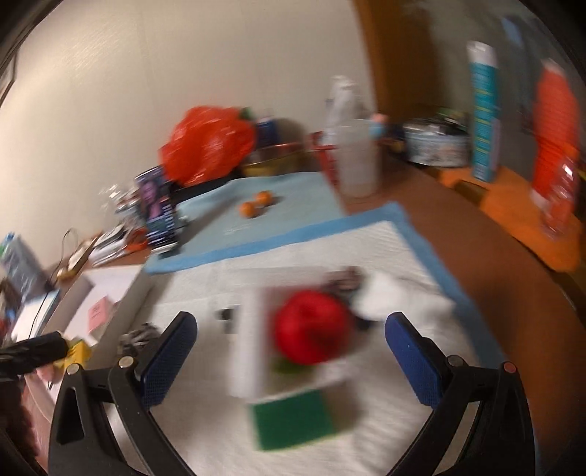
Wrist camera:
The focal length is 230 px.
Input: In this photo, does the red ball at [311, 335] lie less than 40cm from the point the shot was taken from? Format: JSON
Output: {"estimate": true}
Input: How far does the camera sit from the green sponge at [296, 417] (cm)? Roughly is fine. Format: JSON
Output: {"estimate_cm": 13}
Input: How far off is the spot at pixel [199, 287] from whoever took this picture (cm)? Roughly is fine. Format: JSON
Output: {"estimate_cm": 30}
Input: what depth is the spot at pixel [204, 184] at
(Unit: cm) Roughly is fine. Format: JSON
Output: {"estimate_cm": 54}
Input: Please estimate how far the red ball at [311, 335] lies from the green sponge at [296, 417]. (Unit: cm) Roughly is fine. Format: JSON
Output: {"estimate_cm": 7}
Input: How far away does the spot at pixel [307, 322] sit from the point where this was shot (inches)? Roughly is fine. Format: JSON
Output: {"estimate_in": 7}
